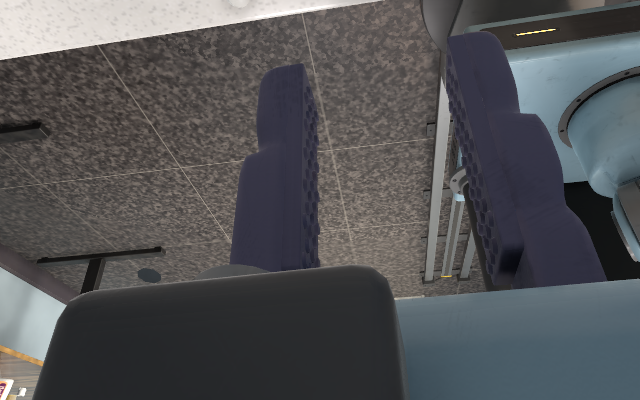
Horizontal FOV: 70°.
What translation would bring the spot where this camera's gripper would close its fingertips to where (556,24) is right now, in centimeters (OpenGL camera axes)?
(29.9, 19.1, -45.4)

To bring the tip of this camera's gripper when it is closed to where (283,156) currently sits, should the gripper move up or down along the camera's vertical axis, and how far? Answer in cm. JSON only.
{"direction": "down", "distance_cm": 2.0}

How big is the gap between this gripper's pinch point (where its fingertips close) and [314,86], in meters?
1.375

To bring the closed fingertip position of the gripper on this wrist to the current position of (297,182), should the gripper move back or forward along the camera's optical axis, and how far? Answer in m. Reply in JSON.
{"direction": "back", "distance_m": 0.026}

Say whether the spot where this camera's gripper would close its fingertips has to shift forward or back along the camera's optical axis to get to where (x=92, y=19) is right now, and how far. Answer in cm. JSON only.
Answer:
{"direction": "forward", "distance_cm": 10.7}

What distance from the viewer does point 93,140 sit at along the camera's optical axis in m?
1.644

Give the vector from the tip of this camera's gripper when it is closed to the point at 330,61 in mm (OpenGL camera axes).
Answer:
(33, 389, -1253)

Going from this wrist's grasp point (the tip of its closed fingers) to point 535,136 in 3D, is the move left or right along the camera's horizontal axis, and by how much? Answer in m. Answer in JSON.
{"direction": "right", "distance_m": 0.041}

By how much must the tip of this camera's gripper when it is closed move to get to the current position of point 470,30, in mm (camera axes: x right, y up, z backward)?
(198, 192, -477)

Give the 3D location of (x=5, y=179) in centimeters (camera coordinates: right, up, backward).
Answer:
(-126.9, 8.3, -182.9)

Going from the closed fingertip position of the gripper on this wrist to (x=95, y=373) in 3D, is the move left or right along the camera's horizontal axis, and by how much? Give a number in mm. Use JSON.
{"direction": "left", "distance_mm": 17}

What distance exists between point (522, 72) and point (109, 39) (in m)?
0.501

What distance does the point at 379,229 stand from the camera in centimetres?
221.3

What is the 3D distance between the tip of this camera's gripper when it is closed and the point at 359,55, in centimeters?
130.5

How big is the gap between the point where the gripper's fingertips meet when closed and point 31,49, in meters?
0.198

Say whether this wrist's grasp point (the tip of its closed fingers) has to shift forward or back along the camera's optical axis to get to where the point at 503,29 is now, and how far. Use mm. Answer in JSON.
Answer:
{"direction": "forward", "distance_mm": 465}

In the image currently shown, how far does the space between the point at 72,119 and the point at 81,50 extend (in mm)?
322

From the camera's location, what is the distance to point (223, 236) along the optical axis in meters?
2.245

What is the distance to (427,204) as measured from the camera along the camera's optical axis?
2.034 metres

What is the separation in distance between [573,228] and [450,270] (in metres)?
2.610
